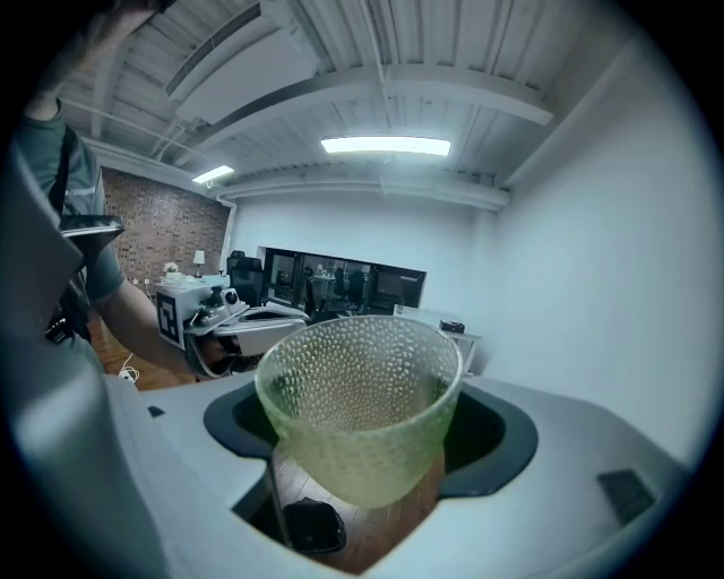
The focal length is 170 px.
Q1. Depth to pixel (299, 207), please.
A1. 2.83 meters

Q2. What's the range from the camera to pixel (450, 271)?
A2. 2.23 meters

Q3. distance from pixel (375, 178) to pixel (343, 187)?
A3. 0.47 meters

Q4. What is the Euclidean distance between pixel (299, 207) and pixel (450, 271)?
A4. 2.72 meters

Q5. Estimate the camera's range to pixel (343, 187).
A5. 2.05 meters

Q6. Pixel (456, 259) is it farther from camera than pixel (363, 242)? Reply YES or NO.
A6. NO

